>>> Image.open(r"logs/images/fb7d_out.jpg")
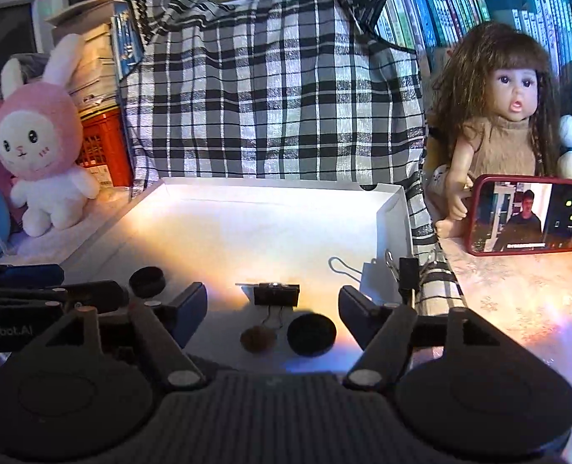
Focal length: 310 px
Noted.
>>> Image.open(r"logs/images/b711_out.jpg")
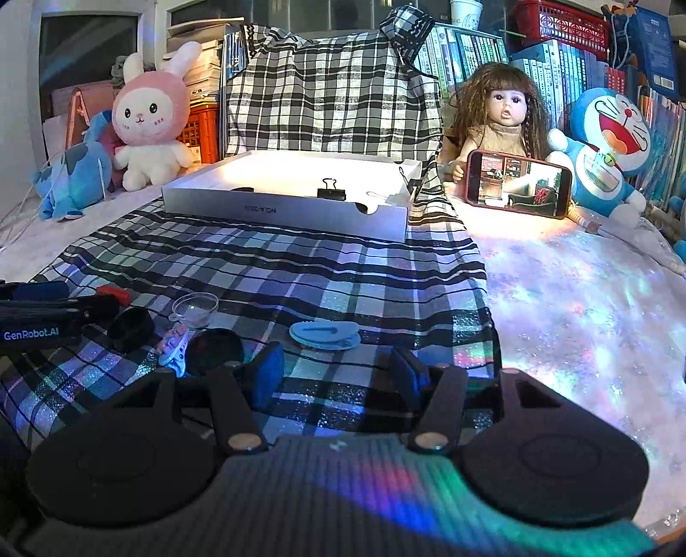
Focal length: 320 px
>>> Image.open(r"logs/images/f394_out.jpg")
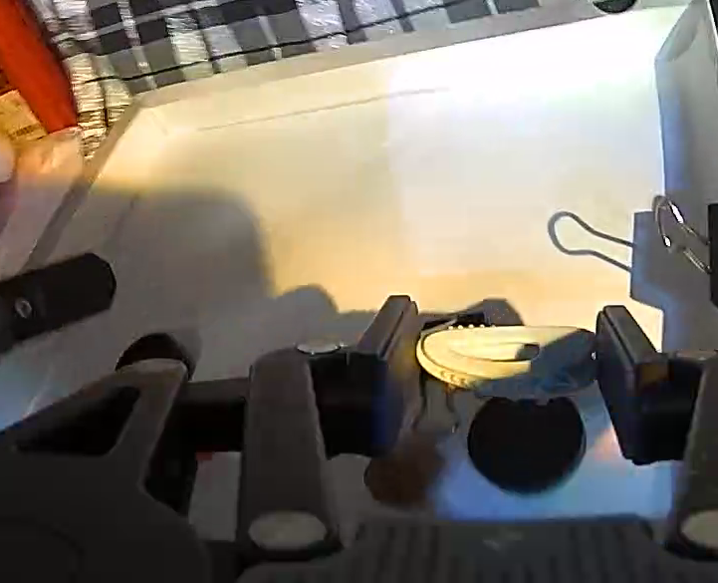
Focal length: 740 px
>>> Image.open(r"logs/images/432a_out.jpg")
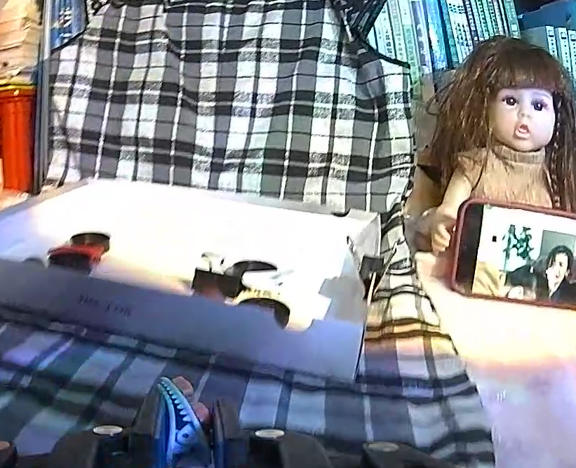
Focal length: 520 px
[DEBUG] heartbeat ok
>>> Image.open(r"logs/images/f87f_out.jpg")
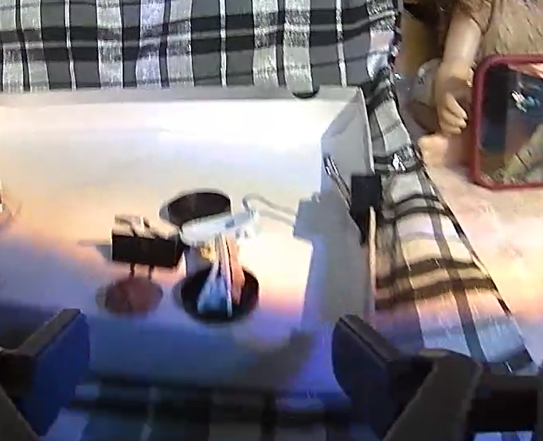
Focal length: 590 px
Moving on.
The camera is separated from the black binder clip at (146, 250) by 10.8 inches.
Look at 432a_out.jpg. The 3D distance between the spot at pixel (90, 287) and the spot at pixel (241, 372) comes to 4.0 inches.
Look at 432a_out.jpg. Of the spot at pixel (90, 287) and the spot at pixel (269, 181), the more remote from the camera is the spot at pixel (269, 181).
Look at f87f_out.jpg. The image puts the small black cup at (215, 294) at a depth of 9.6 inches.
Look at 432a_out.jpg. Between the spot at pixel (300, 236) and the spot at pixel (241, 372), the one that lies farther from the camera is the spot at pixel (300, 236).
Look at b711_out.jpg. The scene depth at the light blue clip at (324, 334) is 7.2 inches.
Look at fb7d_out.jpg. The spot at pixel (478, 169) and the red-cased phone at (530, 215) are 3.3 inches apart.
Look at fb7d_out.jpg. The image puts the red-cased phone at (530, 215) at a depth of 9.3 inches.
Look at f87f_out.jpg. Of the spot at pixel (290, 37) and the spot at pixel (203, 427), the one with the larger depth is the spot at pixel (290, 37).
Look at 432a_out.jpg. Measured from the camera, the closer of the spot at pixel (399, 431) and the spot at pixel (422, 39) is the spot at pixel (399, 431).
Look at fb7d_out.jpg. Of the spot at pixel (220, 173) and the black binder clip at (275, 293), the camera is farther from the spot at pixel (220, 173).
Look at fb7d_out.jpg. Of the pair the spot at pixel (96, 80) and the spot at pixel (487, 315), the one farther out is the spot at pixel (96, 80).
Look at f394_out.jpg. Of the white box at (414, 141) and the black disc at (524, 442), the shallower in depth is the black disc.
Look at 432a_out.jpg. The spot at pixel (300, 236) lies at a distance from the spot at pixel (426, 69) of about 11.1 inches.
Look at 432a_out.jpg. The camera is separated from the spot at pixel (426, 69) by 23.3 inches.
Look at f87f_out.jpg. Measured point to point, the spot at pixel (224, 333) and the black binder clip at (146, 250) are 3.5 inches apart.
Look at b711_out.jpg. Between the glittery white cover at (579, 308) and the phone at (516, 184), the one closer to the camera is the glittery white cover.
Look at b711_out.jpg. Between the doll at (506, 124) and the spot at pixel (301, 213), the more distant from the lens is the doll at (506, 124).
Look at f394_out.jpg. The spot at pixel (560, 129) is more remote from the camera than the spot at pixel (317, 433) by 7.9 inches.
